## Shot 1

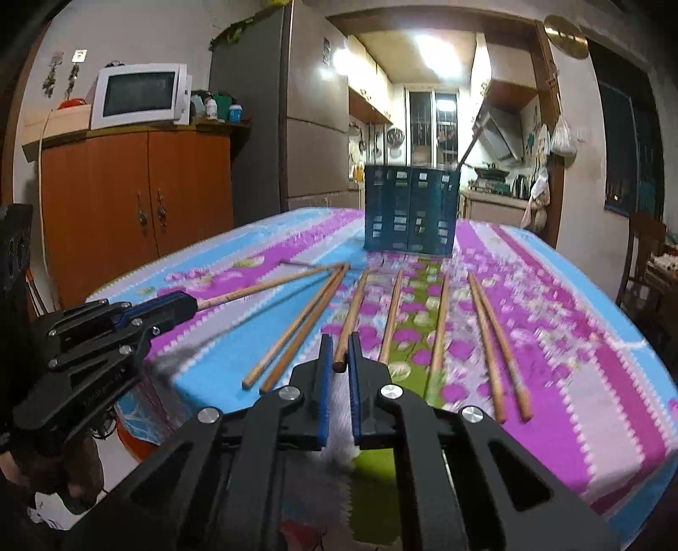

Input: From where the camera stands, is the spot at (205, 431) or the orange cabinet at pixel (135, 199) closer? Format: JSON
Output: {"estimate": "spot at (205, 431)"}
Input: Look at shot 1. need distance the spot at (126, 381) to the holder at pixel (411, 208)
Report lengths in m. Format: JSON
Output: {"estimate_m": 0.374}
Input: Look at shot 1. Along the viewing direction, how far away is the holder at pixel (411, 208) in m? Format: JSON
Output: {"estimate_m": 0.360}
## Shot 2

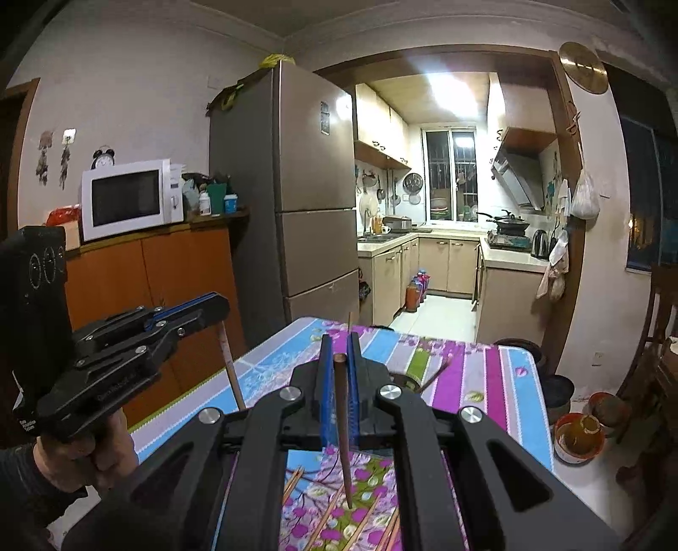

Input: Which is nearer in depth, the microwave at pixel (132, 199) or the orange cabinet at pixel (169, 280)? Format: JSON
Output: {"estimate": "microwave"}
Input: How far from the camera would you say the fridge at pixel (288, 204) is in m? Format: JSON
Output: {"estimate_m": 0.983}
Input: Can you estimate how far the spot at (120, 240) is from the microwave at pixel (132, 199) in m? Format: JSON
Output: {"estimate_m": 0.145}
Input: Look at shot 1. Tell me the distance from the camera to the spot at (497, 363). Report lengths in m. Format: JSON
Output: {"estimate_m": 0.161}
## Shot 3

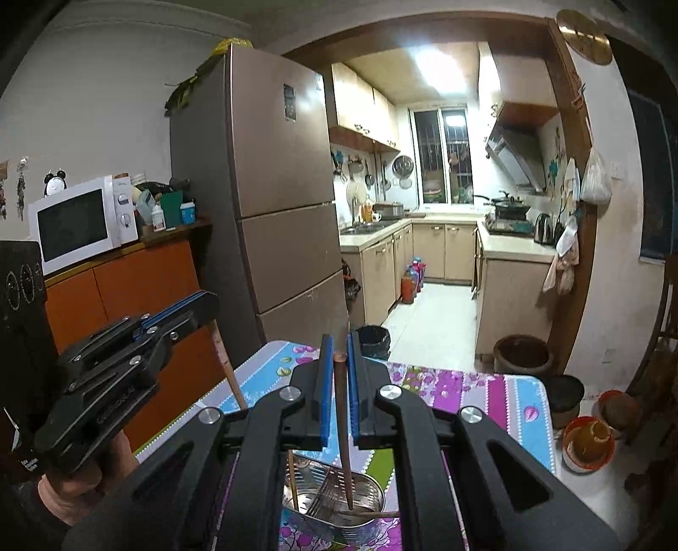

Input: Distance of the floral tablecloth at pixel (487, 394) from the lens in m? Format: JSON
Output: {"estimate_m": 0.455}
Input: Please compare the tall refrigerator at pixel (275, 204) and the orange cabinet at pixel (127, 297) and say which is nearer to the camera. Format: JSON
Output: {"estimate": "orange cabinet"}
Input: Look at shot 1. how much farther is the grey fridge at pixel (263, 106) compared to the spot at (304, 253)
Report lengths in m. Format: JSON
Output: {"estimate_m": 0.515}
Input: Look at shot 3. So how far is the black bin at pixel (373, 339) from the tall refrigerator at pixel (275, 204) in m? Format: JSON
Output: {"estimate_m": 1.139}
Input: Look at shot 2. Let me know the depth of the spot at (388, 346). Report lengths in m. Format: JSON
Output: {"estimate_m": 0.697}
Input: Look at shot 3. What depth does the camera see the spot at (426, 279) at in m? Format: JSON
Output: {"estimate_m": 3.065}
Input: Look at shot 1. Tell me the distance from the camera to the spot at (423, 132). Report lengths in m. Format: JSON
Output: {"estimate_m": 3.147}
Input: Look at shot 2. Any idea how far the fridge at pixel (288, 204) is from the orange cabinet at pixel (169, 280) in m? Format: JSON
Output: {"estimate_m": 0.551}
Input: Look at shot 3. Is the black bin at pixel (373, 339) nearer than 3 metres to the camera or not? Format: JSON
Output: {"estimate": true}
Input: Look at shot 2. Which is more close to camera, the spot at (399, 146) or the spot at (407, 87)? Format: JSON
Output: {"estimate": "spot at (407, 87)"}
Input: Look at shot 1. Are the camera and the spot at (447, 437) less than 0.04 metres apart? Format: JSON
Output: {"estimate": false}
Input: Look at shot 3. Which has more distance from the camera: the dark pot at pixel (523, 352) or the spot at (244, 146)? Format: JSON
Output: {"estimate": "dark pot at pixel (523, 352)"}
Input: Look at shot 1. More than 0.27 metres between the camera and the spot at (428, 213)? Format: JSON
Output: {"estimate": true}
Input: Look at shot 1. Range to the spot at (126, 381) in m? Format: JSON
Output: {"estimate_m": 0.076}
